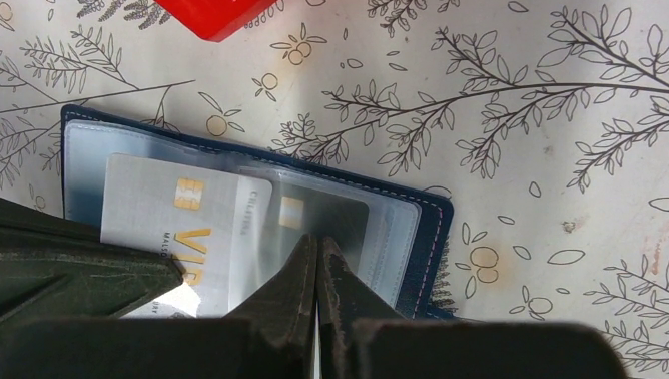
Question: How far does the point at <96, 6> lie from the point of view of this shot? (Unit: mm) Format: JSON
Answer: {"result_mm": 164}

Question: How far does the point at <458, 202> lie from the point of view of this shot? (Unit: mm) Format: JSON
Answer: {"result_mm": 145}

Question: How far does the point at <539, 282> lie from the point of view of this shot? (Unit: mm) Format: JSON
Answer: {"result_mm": 144}

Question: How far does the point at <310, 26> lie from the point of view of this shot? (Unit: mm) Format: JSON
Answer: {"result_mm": 143}

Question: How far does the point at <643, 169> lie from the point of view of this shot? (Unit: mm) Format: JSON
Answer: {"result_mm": 128}

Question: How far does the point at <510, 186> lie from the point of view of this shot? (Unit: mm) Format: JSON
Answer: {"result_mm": 139}

